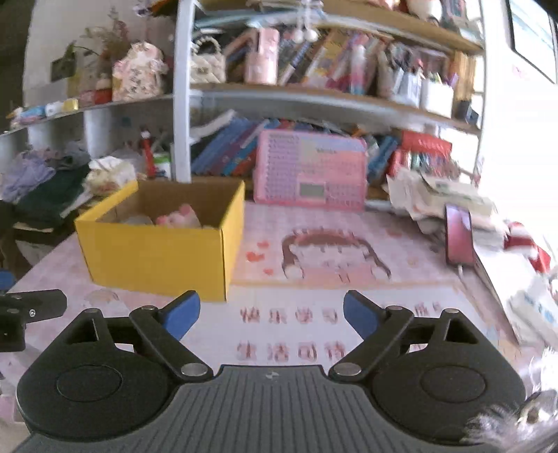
what is distance of the pig at (x=178, y=217) to the camera
A rough figure will do. Answer in a sentence.
The pig at (x=178, y=217) has a depth from the camera of 437 mm.
camera to pixel (x=221, y=273) distance pls
A rough figure will do. Tell me briefly.
Measured from the camera, pixel (x=221, y=273) is 340 mm away.
How much more distant than pixel (x=342, y=414) is pixel (x=375, y=67)? A rough figure will do. Answer in a sentence.
Compared with pixel (x=342, y=414), pixel (x=375, y=67) is farther from the lens by 584 mm.
Which is closest to the camera between pixel (x=243, y=81) and pixel (x=185, y=247)? Answer in a sentence.
In the comparison between pixel (x=243, y=81) and pixel (x=185, y=247), the closer to the camera is pixel (x=185, y=247).
Pixel (x=101, y=76) — depth? A rough figure will do. Tell me briefly.
In camera coordinates, pixel (x=101, y=76) has a depth of 632 mm.
How far does pixel (x=466, y=145) lie from the point of view of this shot? A rough figure will do. Tell me briefly.
Measured from the camera, pixel (x=466, y=145) is 679 mm away.
What's the spatial distance between pixel (x=185, y=247) and the pig at (x=178, y=217)? A rough figure will do. Answer in a sentence.
The straight-line distance between pixel (x=185, y=247) and the pig at (x=178, y=217) is 134 mm.
